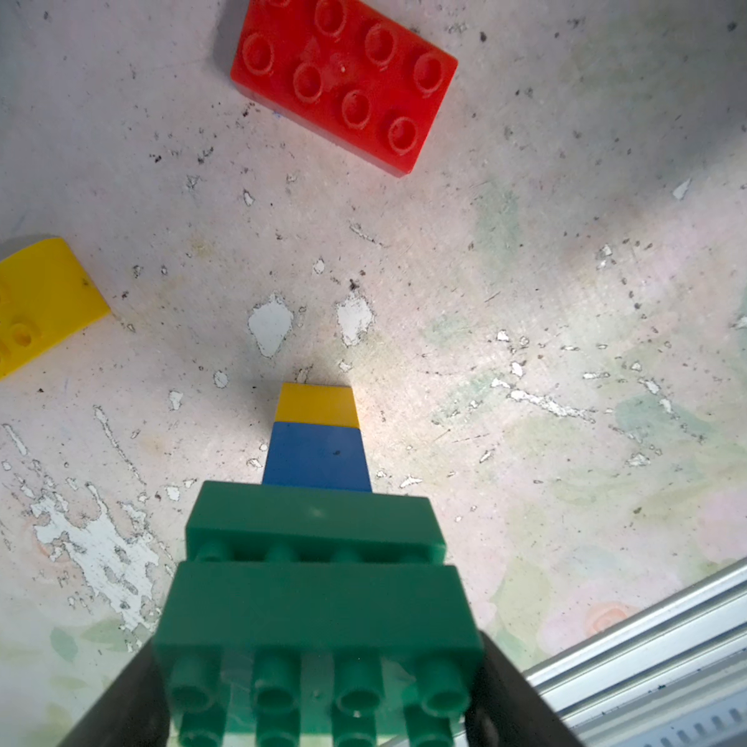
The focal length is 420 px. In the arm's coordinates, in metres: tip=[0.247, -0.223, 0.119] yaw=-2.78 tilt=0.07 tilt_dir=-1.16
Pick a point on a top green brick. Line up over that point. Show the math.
Top green brick: pixel (314, 607)
Going straight down, the gripper lands at: (316, 637)
Gap right in the picture ≈ 0.000 m
Gap up in the picture ≈ 0.026 m
Picture right, in the arm's axes = (cos(yaw), sin(yaw)) = (cos(-2.78), sin(-2.78)) = (-0.935, -0.354)
Picture up, in the arm's axes = (-sin(yaw), cos(yaw)) = (0.354, -0.935)
Move = gap right * picture right + gap up * picture up = 0.000 * (-0.935, -0.354) + 0.026 * (0.354, -0.935) = (0.009, -0.024) m
New position = tip + move = (0.247, -0.223) + (0.009, -0.024) = (0.256, -0.247) m
Length of the move = sqrt(0.009^2 + (-0.024)^2) = 0.026 m
Lined up before moving (within 0.02 m)? 0.026 >= 0.02, so no
